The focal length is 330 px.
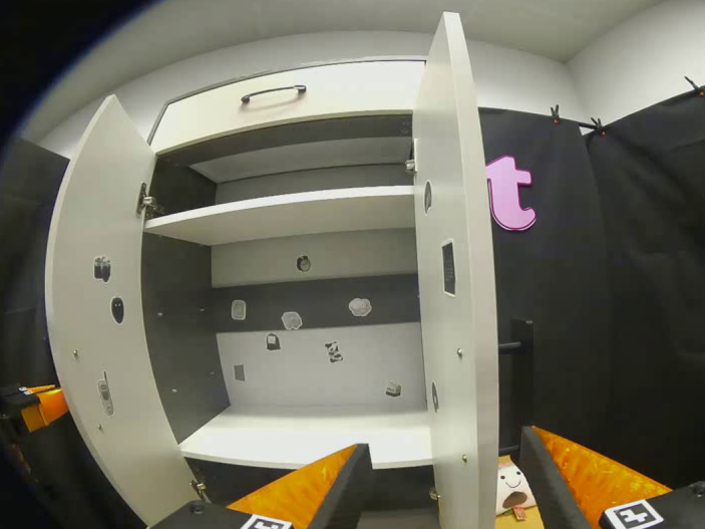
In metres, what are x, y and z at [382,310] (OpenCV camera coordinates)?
(0.066, 0.116, 0.705)

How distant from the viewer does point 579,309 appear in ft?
2.760

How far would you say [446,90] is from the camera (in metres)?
0.209

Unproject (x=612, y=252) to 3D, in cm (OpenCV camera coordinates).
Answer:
(90.2, -8.4, 86.4)

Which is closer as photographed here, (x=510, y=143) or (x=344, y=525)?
(x=344, y=525)

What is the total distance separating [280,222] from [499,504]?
817 mm

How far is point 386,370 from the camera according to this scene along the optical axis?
2.250ft

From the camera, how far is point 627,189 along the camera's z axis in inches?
31.52

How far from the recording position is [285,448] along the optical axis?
449 mm

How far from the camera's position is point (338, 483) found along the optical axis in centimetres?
9.6

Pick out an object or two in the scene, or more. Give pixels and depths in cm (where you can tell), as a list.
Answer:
- shoe cabinet (297, 209): 46.6 cm
- black handle (519, 359)

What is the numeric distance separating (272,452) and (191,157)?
59.0cm

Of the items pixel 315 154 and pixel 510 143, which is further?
pixel 510 143

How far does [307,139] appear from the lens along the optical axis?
525 millimetres

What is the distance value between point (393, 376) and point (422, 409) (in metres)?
0.108

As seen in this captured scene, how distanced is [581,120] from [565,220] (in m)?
0.617

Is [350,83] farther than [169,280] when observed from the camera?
No

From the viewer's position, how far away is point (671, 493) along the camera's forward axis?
0.030 m
